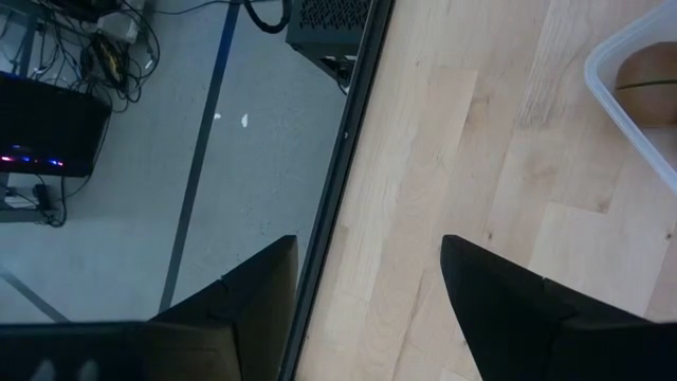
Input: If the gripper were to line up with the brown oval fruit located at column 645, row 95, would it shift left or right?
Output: Right, judging by the image.
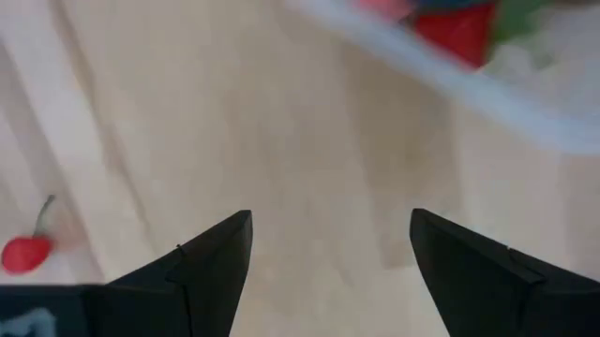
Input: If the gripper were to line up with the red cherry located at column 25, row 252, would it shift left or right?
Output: Left, judging by the image.
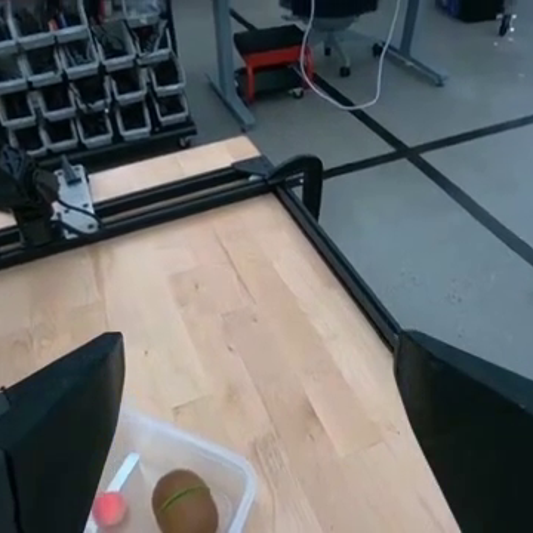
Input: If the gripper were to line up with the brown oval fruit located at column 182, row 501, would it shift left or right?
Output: Left, judging by the image.
